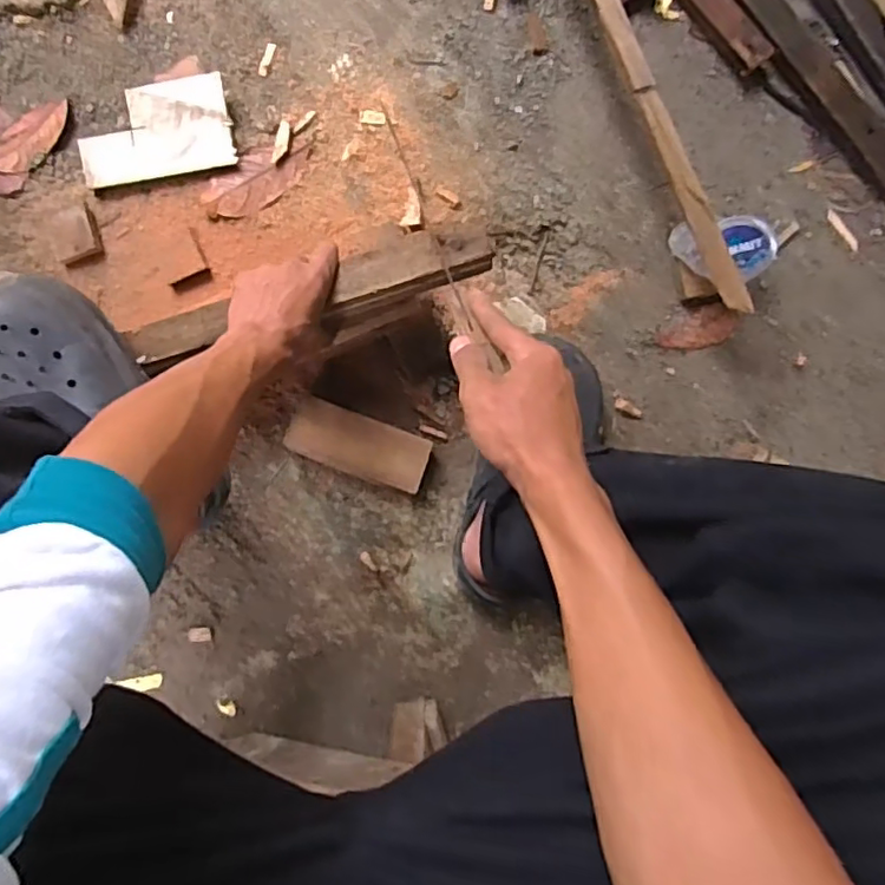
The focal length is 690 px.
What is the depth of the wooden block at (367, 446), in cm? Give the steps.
Edge pixels: (290, 422), (426, 472)
Actual size ~ 15.5 cm
Size in the image = sqrt((426 - 290)**2 + (472 - 422)**2) = 145 px
Depth = focal length * actual size / size in the image = 690 * 15.5 / 145 = 73.8 cm
